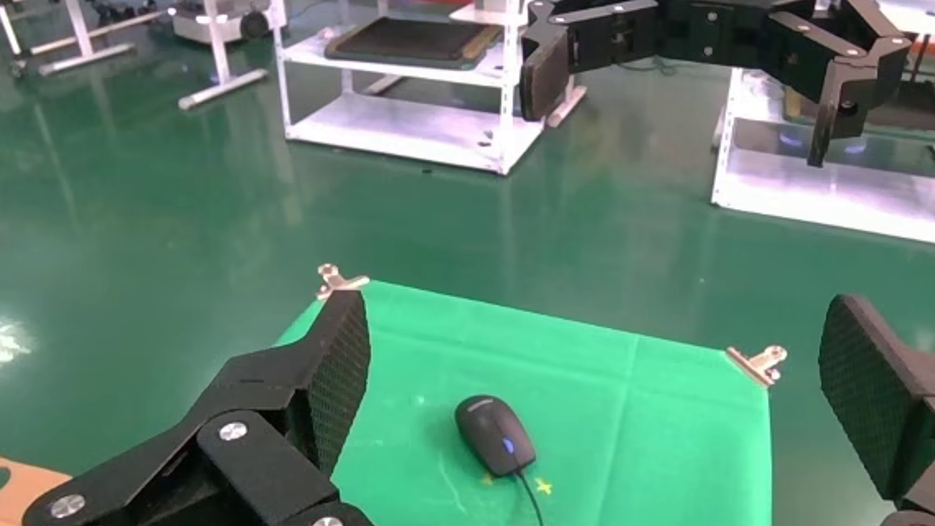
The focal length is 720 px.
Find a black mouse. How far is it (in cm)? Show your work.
Pixel: (488, 422)
Edge pixels: (472, 448), (516, 419)
Size in pixels = √((516 − 472)² + (448 − 419)²) = 53 px
True size ≈ 5.2 cm
Distance = focal length × true size / size in pixels = 720 × 5.2 / 53 = 70.6 cm
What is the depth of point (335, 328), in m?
0.139
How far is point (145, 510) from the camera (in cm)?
9.7
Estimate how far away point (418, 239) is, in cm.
233.7
